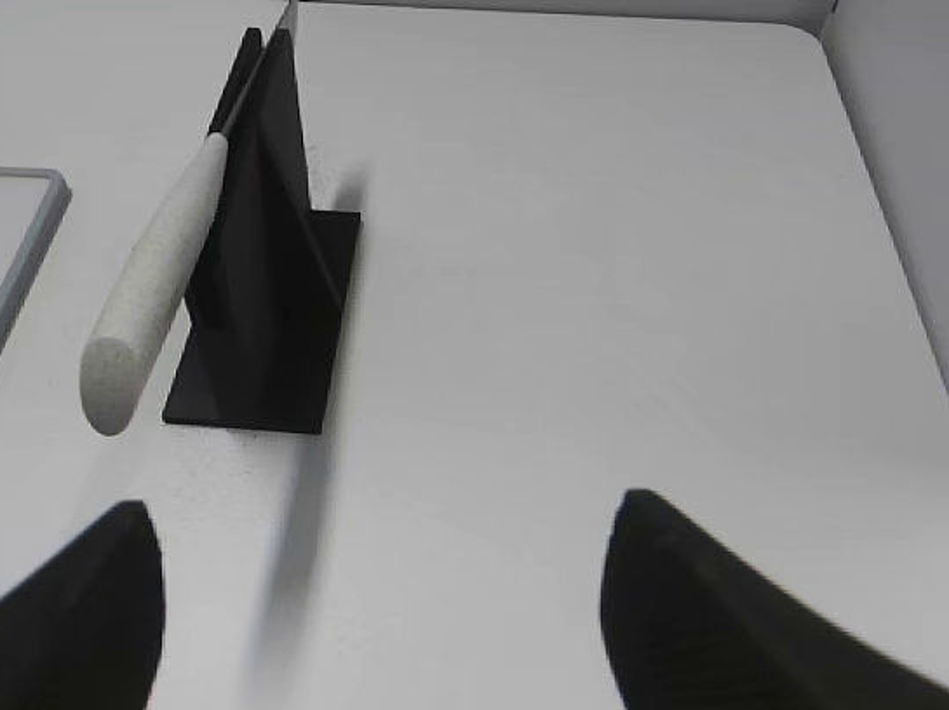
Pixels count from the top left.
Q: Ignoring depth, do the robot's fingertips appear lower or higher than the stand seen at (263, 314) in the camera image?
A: In the camera image, the robot's fingertips appear lower than the stand seen at (263, 314).
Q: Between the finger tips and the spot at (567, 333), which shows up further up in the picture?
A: The spot at (567, 333) is further up in the picture.
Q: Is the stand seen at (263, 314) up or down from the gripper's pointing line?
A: Go down.
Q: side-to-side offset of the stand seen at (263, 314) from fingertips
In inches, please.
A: It's 2.1 in to the left.
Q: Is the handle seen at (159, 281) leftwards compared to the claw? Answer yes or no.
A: Yes
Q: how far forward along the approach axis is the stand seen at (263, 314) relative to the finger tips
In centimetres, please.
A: 28.2 cm forward.
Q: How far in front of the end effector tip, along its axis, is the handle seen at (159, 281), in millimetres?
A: It's 166 mm.
